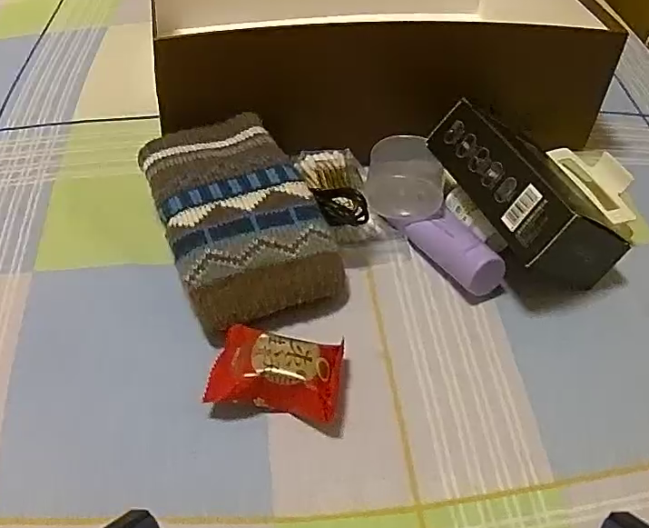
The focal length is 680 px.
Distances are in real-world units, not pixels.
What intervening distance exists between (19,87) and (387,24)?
34.4cm

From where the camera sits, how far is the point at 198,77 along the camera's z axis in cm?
40.7

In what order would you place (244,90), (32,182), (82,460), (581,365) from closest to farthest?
(82,460) < (581,365) < (244,90) < (32,182)

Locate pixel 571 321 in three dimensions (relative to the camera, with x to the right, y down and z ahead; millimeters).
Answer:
(154, 33, 403)

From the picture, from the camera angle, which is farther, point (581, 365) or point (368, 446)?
point (581, 365)

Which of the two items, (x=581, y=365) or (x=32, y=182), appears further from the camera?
(x=32, y=182)

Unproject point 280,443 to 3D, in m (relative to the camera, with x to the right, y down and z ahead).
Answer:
(-0.023, 0.090, 0.333)

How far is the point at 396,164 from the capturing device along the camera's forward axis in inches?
18.00

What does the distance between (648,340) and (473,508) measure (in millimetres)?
174

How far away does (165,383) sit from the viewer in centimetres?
35.5

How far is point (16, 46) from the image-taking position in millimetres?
606

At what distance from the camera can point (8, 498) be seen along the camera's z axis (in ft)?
0.985

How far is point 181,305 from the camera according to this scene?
0.394 meters

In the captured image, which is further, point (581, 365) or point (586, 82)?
point (586, 82)

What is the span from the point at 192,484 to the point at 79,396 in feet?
0.275

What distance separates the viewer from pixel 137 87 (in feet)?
1.827

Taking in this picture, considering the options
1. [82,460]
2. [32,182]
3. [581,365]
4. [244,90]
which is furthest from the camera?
[32,182]

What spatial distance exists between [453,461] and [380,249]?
154 millimetres

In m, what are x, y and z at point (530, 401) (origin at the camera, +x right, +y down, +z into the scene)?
(0.114, 0.075, 0.359)

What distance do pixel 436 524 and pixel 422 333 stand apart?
0.119 metres

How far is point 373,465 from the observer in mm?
328

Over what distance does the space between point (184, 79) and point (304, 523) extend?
0.270 m

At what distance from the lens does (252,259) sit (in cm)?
37.7
